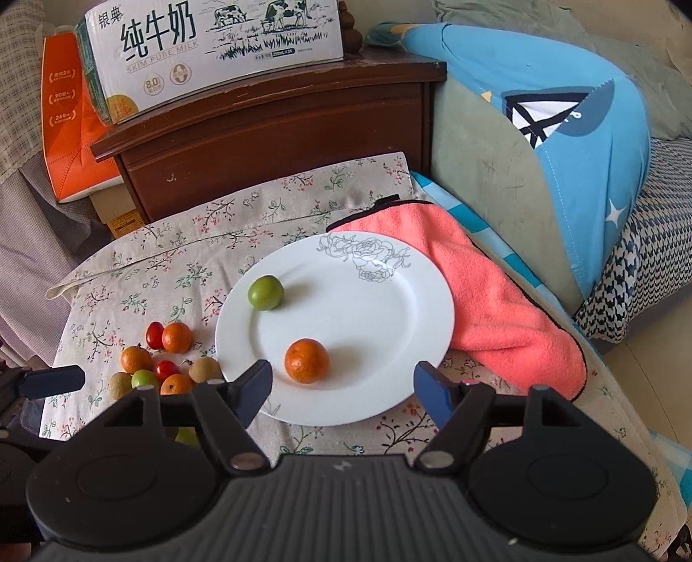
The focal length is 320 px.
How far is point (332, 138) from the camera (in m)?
0.405
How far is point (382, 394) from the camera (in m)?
0.210
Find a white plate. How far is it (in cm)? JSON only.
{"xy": [381, 311], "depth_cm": 27.1}
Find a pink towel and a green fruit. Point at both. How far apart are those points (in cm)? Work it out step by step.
Pink towel: at (489, 298), depth ≈ 25.3 cm
Green fruit: at (265, 293), depth ≈ 27.6 cm
Offset in the image plane ≈ 19.2 cm
Depth offset = 27.6 − 25.3 = 2.3 cm
Total distance = √(offset in the image plane² + depth offset²) = √(19.2² + 2.3²) = 19.3 cm
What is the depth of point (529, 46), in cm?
20.3
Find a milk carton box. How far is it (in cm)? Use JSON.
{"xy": [208, 52], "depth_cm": 31.1}
